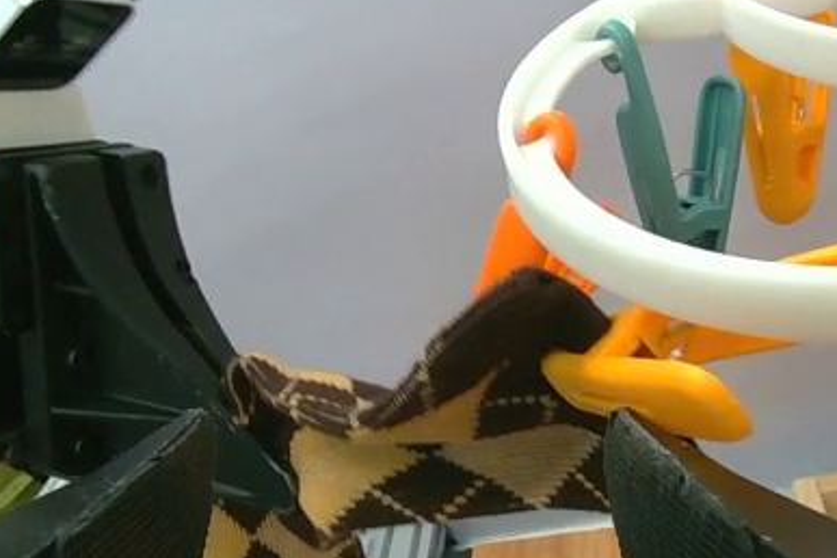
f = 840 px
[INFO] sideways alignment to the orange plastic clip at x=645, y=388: right by 4.4 cm
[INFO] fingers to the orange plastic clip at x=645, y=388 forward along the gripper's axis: 1.1 cm
